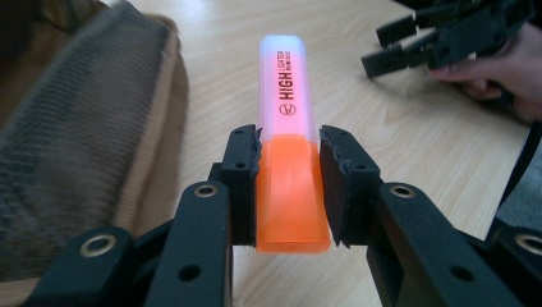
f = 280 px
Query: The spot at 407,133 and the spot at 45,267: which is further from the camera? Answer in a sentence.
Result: For the spot at 407,133 versus the spot at 45,267, the deeper object is the spot at 407,133.
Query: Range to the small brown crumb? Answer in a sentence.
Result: I don't see the small brown crumb anywhere in the frame.
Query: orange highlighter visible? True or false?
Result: true
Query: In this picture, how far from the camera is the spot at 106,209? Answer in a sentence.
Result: The spot at 106,209 appears at a camera distance of 113 mm.
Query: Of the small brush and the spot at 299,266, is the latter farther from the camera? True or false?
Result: I'd need a view that shows the small brush, and this one doesn't.
